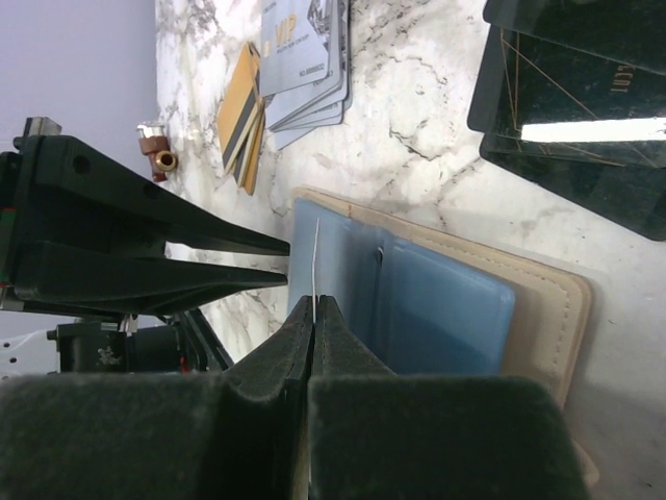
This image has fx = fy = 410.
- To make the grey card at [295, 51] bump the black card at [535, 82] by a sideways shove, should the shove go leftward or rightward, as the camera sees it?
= rightward
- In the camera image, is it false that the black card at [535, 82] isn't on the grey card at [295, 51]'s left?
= no
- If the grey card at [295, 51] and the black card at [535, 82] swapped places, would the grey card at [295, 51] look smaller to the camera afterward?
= no
